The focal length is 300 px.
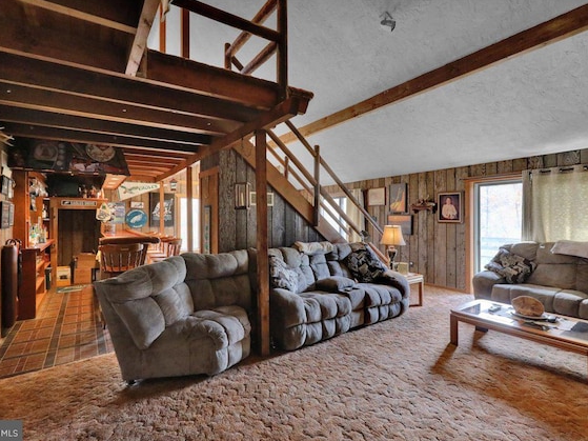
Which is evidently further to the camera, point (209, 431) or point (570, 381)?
point (570, 381)

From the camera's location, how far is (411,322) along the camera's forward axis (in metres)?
3.92

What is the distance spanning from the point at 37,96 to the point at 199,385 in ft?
8.80

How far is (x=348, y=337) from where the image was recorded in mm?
3439

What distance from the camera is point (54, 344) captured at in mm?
3066

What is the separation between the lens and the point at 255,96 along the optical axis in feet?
8.41

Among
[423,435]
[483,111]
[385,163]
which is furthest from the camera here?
[385,163]

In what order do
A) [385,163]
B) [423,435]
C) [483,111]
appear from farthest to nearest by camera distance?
[385,163]
[483,111]
[423,435]

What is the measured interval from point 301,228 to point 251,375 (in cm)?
227

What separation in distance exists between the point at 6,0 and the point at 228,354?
2.75m

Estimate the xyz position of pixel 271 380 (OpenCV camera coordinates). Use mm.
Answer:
(-184, 1314, 2488)

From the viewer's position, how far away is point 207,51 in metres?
4.14

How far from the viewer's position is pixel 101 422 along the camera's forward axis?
76.2 inches

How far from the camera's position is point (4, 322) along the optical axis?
11.2 ft

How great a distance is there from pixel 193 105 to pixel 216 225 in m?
1.69

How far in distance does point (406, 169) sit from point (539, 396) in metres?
4.54

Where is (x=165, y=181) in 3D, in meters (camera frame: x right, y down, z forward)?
(-3.38, -1.03, 7.86)

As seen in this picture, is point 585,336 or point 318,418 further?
point 585,336

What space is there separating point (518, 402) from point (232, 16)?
141 inches

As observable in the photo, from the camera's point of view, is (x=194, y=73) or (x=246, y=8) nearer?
(x=194, y=73)

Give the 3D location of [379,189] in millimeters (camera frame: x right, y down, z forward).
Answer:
(1930, -698, 6927)

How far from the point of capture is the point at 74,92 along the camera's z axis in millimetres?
2170

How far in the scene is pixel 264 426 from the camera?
1930mm
